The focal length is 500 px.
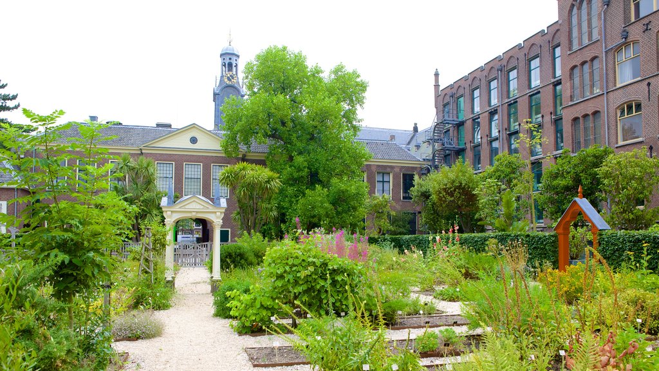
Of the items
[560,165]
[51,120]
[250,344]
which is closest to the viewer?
[51,120]

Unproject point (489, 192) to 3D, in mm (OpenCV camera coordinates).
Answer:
(8569, 362, 26625)

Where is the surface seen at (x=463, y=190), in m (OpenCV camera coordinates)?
(8.02, 0.33, 29.70)

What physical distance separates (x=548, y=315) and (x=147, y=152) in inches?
1311

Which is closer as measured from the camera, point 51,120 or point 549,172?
point 51,120

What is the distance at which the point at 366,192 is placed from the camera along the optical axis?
30.8 m

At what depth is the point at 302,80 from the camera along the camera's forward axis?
103 feet

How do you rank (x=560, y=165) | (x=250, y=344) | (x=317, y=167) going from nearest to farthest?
(x=250, y=344) → (x=560, y=165) → (x=317, y=167)

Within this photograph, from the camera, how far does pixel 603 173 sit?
20.4m

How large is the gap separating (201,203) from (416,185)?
73.3 feet

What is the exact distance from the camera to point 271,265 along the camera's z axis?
8.38 m

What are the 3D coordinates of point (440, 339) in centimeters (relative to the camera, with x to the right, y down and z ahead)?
(138, 192, 618)

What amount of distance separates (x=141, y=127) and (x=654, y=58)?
32544 millimetres

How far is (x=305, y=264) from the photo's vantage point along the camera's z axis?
26.8ft

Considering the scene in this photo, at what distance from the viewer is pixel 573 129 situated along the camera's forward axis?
28234 millimetres

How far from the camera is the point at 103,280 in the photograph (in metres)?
5.17

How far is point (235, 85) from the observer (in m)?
56.5

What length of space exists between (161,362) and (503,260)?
9539 millimetres

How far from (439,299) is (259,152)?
2663 cm

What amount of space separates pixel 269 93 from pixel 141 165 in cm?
892

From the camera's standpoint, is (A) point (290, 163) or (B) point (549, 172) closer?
(B) point (549, 172)

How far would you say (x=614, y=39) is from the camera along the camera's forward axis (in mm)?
25156

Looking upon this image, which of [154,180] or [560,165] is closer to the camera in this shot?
[560,165]
